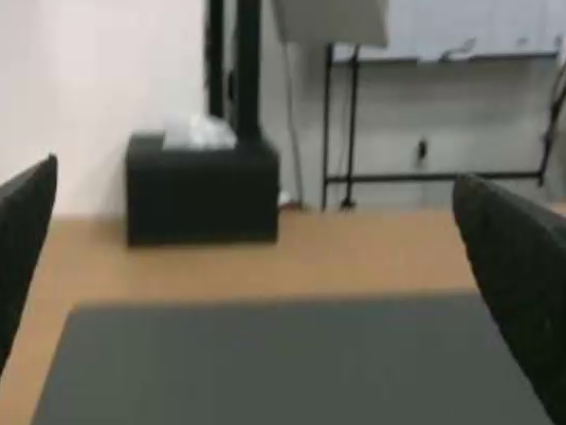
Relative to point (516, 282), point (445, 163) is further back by 322 centimeters.
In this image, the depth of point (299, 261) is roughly 67 centimeters.
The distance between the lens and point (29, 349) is 46 centimeters.
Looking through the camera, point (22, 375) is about 42 centimeters away.
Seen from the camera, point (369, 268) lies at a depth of 67 centimeters.
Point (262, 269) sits 65 centimeters from the camera.
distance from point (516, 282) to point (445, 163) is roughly 337 centimeters
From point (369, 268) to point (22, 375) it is 41 centimeters.
